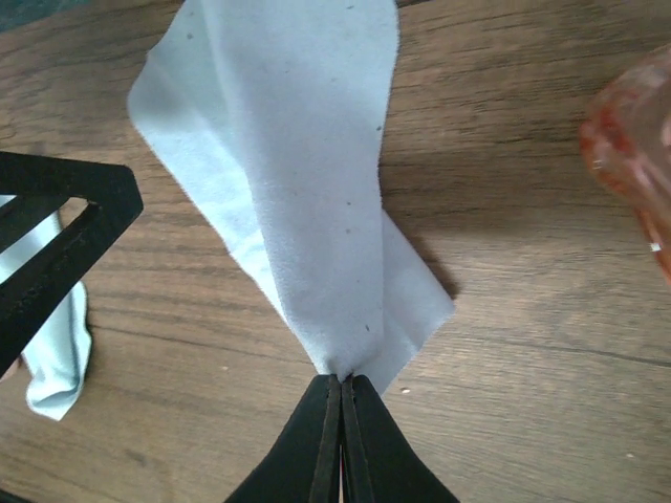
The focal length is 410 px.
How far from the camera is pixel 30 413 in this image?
28.0 cm

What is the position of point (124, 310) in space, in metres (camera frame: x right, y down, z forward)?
(-0.105, 0.030, 0.204)

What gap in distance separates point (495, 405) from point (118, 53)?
0.622ft

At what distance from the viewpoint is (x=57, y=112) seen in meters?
0.176

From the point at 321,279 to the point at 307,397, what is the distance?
0.138ft

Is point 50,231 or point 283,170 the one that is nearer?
point 283,170

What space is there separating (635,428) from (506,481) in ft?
0.162

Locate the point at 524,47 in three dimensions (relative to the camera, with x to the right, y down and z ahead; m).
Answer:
(0.050, -0.053, 0.105)

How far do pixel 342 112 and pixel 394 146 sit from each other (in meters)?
0.019

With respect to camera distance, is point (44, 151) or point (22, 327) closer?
point (22, 327)

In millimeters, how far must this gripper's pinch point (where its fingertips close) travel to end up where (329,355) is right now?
10

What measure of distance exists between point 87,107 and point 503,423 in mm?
205

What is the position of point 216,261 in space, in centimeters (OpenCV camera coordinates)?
(-4.9, 0.4, 17.0)

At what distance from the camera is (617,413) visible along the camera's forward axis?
0.127 m

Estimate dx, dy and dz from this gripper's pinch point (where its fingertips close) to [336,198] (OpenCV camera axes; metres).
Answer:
(-0.001, -0.051, 0.031)

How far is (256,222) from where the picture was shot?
0.507 ft

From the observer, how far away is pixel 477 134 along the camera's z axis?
11.6cm

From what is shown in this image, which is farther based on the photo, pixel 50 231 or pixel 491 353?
pixel 50 231

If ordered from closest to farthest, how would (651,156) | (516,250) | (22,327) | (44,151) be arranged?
1. (651,156)
2. (22,327)
3. (516,250)
4. (44,151)

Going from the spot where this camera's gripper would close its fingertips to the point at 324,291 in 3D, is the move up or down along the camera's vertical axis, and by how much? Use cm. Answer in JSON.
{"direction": "up", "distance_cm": 2.3}

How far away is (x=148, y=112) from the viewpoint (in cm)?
15.8

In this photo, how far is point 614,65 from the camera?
0.099 meters

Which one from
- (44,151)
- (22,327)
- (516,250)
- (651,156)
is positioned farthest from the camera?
(44,151)

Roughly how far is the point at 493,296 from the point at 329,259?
5.5cm

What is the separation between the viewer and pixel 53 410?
0.232m

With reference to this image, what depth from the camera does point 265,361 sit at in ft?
0.583

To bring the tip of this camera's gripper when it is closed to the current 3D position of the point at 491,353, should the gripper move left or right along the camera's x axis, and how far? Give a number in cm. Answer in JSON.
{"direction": "right", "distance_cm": 5.1}
